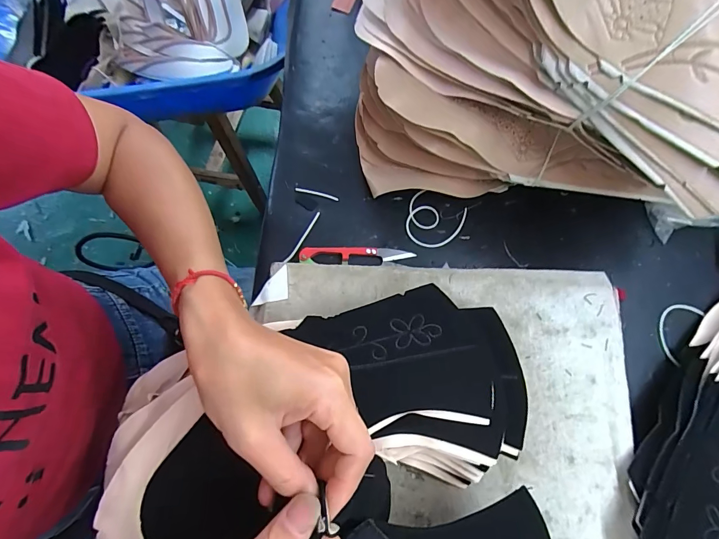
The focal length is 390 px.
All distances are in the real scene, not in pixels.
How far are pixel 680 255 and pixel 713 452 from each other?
7.18 inches

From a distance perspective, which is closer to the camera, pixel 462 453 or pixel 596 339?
pixel 462 453

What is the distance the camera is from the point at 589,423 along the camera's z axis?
0.30 meters

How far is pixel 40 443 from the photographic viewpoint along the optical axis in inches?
9.53

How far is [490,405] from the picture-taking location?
259mm

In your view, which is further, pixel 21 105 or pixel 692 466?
pixel 692 466

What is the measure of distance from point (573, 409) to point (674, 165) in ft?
0.62

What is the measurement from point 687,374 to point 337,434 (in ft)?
1.01

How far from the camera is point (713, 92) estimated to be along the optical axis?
0.23 metres

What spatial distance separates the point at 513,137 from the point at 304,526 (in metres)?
0.31

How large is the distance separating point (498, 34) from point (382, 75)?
0.09m

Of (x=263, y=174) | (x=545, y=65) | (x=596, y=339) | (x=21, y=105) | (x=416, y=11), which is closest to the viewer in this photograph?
(x=21, y=105)

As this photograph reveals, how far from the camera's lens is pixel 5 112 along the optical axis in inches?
8.47

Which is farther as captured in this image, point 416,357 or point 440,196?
point 440,196

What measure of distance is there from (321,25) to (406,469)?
17.12 inches

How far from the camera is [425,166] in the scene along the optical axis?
0.36 m

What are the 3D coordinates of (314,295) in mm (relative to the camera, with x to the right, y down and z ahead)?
(-37, 22, 323)

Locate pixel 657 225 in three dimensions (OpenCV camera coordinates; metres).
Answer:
(0.288, -0.042, 0.377)

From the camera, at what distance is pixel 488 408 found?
0.26 metres

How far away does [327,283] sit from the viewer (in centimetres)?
32.5

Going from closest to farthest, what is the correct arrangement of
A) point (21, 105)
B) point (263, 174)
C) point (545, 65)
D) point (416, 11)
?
point (21, 105)
point (545, 65)
point (416, 11)
point (263, 174)

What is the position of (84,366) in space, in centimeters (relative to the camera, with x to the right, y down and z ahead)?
(-22.5, 8.0, 32.0)

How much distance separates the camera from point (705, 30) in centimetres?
23.0
